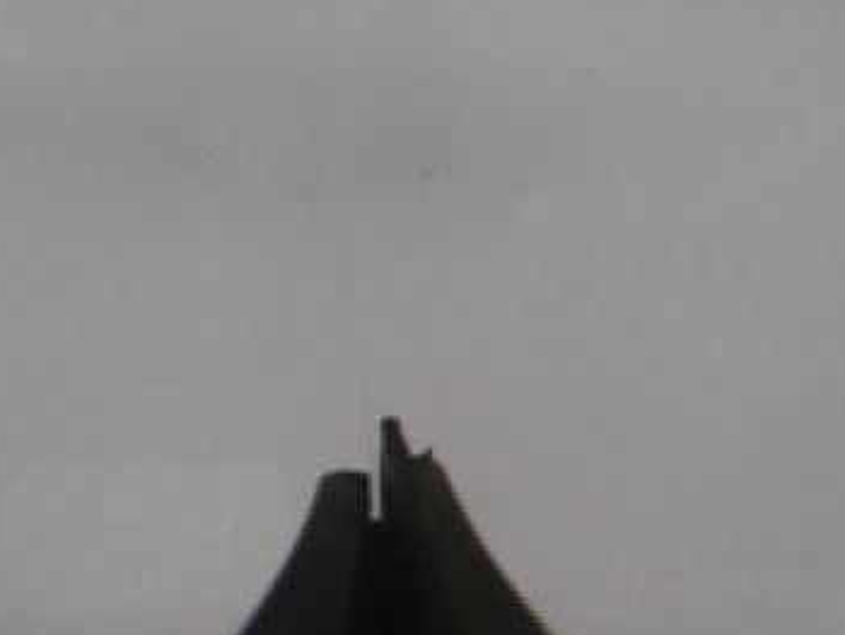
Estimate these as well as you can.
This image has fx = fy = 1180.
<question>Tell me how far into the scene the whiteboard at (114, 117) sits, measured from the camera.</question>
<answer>Roughly 31.9 centimeters.</answer>
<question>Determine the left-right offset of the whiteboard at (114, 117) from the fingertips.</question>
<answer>My estimate is 7.0 centimeters to the left.</answer>
